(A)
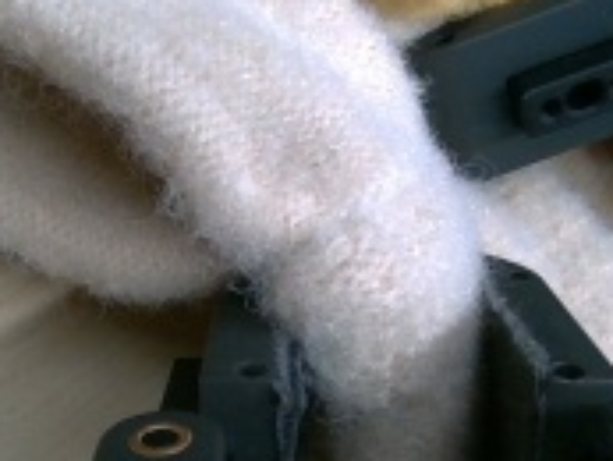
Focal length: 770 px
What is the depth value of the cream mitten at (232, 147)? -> 8.2 cm
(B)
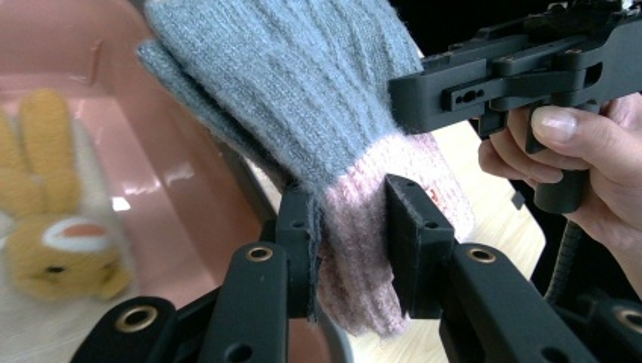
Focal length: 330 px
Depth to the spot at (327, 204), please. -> 9.1 cm
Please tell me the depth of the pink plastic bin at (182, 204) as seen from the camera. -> 21.9 cm
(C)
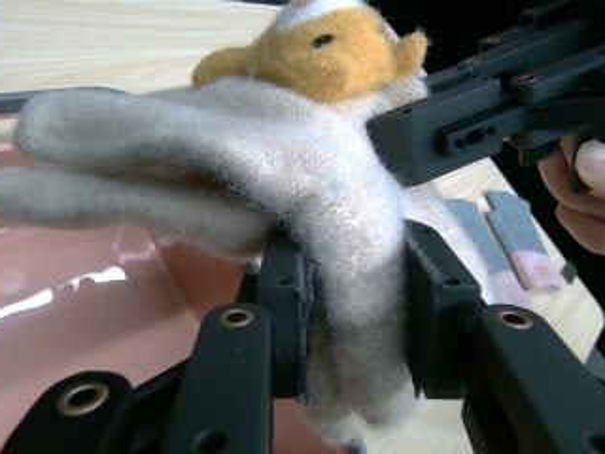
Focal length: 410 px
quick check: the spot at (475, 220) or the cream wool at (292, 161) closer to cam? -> the cream wool at (292, 161)
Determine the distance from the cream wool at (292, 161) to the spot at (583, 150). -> 10.0 cm
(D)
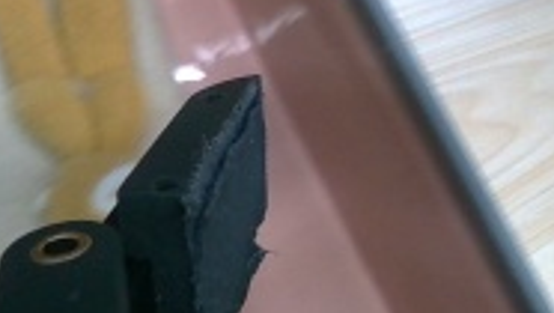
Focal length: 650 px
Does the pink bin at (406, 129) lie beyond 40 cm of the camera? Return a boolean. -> false
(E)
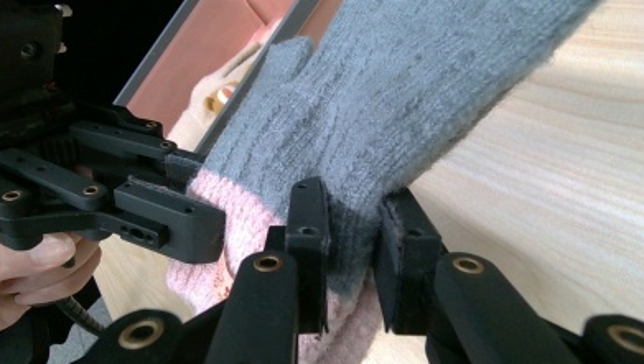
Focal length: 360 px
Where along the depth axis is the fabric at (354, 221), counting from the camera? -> 9.0 cm
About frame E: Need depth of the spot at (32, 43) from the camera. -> 15.3 cm
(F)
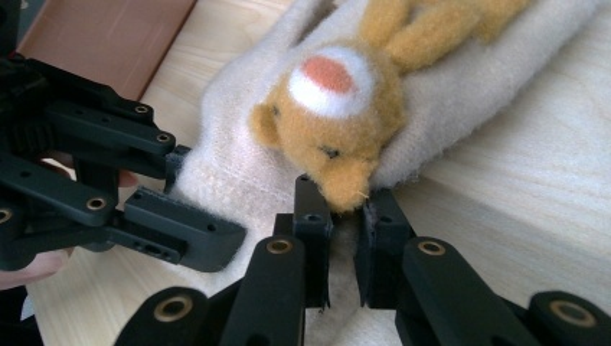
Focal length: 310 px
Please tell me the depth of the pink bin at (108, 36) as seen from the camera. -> 20.5 cm
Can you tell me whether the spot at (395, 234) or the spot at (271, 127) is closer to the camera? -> the spot at (395, 234)
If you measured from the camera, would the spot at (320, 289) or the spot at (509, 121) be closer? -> the spot at (320, 289)
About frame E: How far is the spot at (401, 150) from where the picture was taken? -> 8.8 cm
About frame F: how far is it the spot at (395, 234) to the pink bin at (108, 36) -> 22.6 cm
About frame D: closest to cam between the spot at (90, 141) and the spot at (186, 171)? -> the spot at (186, 171)
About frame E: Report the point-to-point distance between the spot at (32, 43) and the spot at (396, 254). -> 18.2 cm
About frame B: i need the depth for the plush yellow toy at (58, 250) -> 13.6 cm
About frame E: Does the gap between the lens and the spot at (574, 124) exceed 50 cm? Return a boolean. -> false
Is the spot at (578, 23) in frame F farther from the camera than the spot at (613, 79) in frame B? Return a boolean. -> false
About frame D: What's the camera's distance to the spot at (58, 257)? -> 7.0 cm
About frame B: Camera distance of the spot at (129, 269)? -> 16.4 cm
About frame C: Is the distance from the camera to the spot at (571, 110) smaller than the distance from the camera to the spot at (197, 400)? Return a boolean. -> false
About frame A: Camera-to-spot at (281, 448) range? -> 7.6 cm
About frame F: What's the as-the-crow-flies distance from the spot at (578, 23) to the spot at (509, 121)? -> 3.2 cm
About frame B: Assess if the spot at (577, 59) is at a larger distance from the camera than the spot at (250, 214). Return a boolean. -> false
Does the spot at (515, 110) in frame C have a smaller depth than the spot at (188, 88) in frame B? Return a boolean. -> false
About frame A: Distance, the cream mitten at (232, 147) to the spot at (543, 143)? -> 4.0 cm
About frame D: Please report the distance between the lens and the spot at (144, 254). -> 7.5 cm
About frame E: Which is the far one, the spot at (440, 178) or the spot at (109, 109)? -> the spot at (440, 178)
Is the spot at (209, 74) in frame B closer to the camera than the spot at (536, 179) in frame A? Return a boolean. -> true
